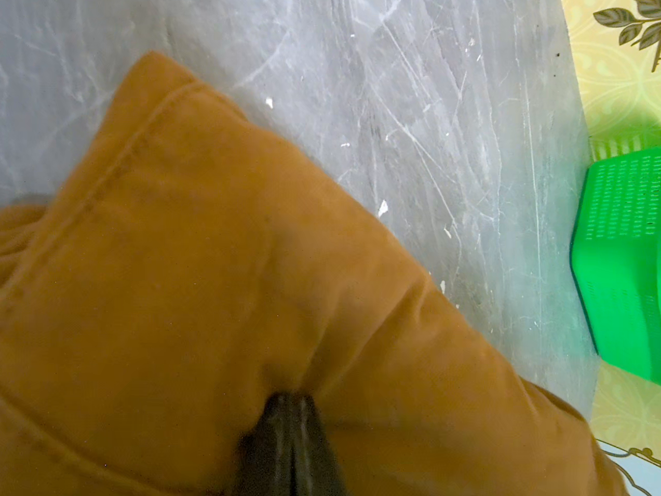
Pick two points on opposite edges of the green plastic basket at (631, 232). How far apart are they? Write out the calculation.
Physical size ≈ 33.2 cm
Edge pixels: (629, 152), (629, 371)
Size in the image = 371 - 152 = 219 px
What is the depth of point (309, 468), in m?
0.07
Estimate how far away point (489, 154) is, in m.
0.29
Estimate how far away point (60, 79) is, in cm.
10.4
